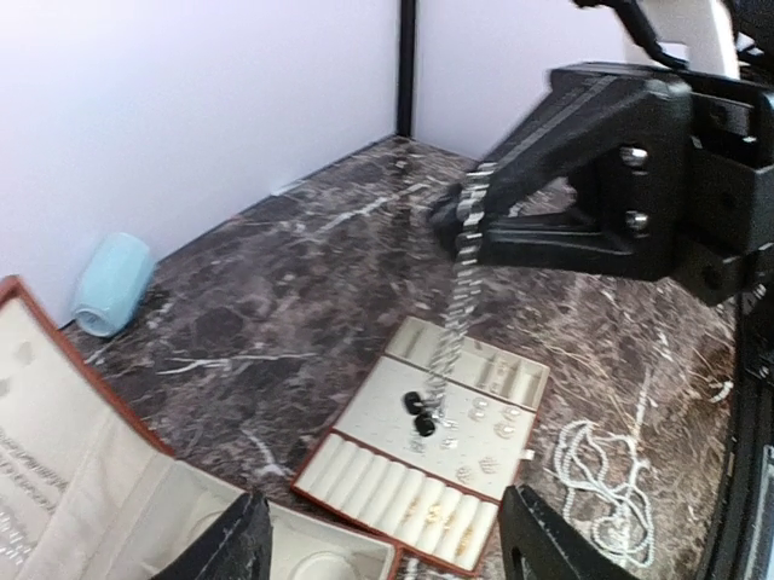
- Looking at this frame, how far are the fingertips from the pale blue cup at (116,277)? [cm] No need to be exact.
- 43 cm.
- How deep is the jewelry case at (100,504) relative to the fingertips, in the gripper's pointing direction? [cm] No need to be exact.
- 7 cm.
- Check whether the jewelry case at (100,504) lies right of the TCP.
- No.
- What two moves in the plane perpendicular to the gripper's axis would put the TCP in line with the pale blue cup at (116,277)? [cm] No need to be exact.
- Left: 30 cm and down: 6 cm.
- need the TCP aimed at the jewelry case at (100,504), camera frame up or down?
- Down.
